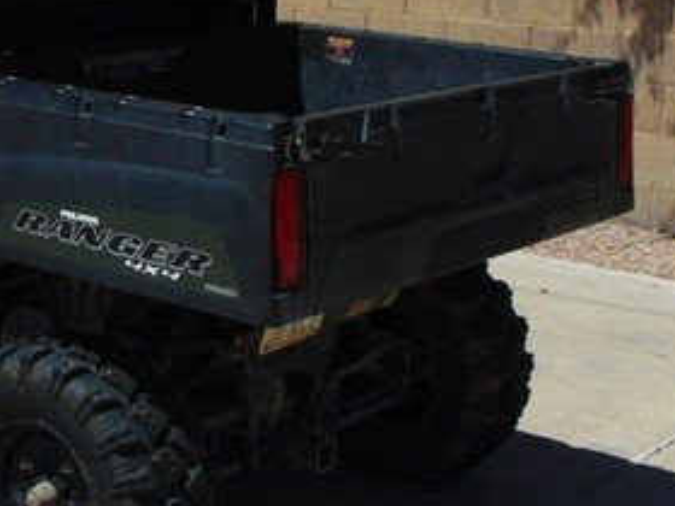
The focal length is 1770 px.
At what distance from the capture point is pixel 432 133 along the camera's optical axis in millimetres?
4017

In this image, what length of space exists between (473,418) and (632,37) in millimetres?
3447

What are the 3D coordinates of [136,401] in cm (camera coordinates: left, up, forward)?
(44, -33, 389)

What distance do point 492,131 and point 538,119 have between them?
237 mm

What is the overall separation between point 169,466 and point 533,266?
4.33 m

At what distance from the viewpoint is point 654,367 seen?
648 cm

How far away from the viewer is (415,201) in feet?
13.1

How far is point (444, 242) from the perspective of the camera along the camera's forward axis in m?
4.10

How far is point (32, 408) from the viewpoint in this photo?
395 centimetres

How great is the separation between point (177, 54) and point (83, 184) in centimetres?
121

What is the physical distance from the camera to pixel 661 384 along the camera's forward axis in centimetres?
629

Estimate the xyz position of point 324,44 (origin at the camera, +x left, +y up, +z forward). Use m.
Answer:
(0.04, 0.60, 5.18)

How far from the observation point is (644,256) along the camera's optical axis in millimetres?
7970

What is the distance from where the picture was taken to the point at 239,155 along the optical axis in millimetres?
3601

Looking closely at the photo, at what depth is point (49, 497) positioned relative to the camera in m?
4.00

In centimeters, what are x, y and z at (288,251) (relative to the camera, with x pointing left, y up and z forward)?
(10, 0, 361)

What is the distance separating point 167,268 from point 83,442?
45 centimetres
